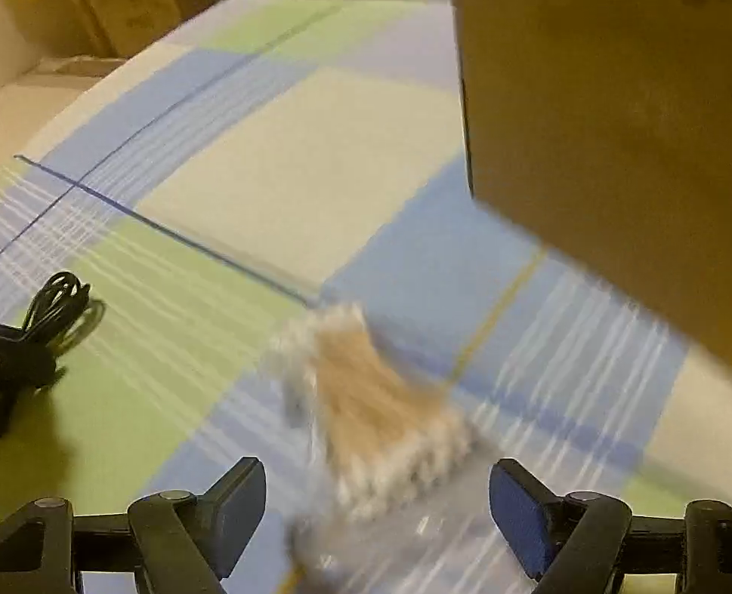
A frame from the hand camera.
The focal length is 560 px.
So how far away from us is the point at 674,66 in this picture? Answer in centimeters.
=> Approximately 13.4 centimeters.
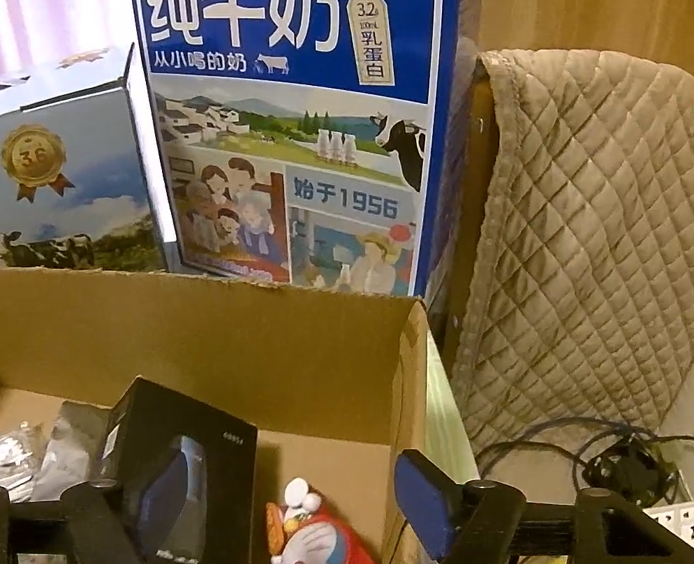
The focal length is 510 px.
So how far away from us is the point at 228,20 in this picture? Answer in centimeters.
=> Approximately 30.0 centimeters.
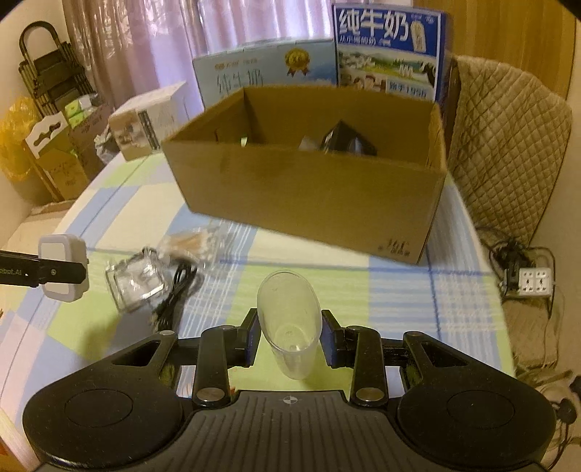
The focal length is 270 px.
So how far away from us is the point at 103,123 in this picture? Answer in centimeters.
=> Approximately 102.3 centimeters.
